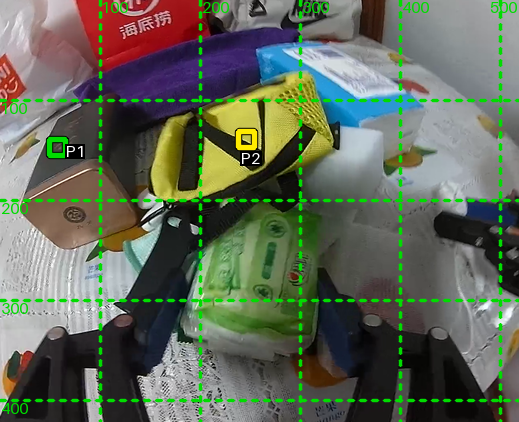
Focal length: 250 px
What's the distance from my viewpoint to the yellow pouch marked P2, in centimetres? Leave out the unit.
12.3
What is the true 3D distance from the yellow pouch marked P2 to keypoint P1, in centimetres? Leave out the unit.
15.7
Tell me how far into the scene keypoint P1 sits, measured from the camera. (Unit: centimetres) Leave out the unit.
14.2
